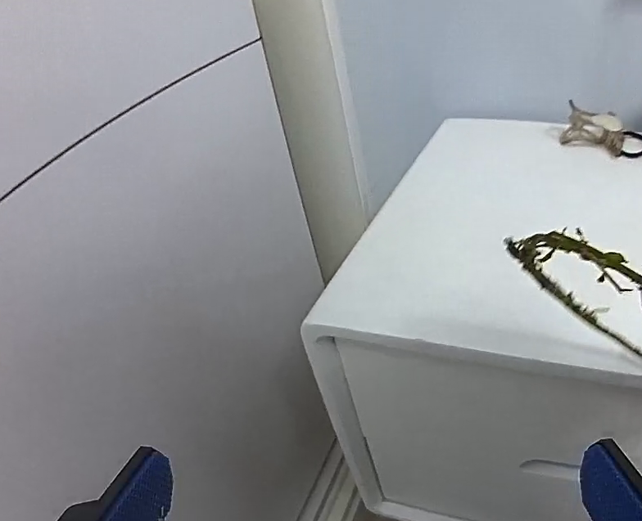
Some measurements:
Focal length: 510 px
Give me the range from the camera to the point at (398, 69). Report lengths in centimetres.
It's 51.0 cm away.
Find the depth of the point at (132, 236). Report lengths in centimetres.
34.8 cm from the camera.
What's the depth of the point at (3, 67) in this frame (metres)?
Looks like 0.237 m.
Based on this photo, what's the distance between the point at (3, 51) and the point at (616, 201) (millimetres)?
They're about 427 mm apart.
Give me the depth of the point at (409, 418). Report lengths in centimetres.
Approximately 33.1 cm.
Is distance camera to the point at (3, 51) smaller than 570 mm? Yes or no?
Yes
